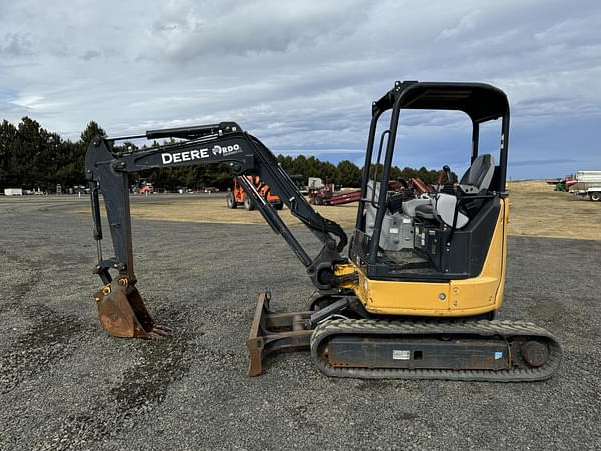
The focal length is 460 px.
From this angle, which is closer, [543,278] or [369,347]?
[369,347]

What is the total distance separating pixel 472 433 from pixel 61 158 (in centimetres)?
7244

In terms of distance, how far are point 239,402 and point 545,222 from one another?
821 inches

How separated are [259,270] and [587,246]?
10.4m

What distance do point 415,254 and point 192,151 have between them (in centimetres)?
286

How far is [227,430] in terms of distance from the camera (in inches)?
148

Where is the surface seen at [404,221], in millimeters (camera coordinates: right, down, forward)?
(1162, -45, 5099)

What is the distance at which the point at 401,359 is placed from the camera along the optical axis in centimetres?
466

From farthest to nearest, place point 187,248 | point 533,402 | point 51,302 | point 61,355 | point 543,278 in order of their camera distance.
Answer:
point 187,248
point 543,278
point 51,302
point 61,355
point 533,402

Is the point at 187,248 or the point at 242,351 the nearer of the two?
the point at 242,351

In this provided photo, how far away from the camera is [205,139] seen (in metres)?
5.42

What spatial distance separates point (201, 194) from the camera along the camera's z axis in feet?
208

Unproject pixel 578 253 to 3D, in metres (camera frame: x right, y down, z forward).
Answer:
(7.68, 0.77, 12.65)

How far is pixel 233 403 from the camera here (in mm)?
4212

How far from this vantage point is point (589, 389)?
452 cm

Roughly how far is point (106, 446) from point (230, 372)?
5.01ft

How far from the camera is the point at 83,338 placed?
5.91 metres

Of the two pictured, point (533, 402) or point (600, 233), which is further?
point (600, 233)

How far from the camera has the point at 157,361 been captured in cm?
518

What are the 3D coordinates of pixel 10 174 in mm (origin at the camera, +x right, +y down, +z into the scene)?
(-39175, -6891, 61209)

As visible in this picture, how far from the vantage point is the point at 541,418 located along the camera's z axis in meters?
3.99

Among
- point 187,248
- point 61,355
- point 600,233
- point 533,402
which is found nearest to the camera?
point 533,402

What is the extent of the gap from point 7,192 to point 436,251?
6829 centimetres
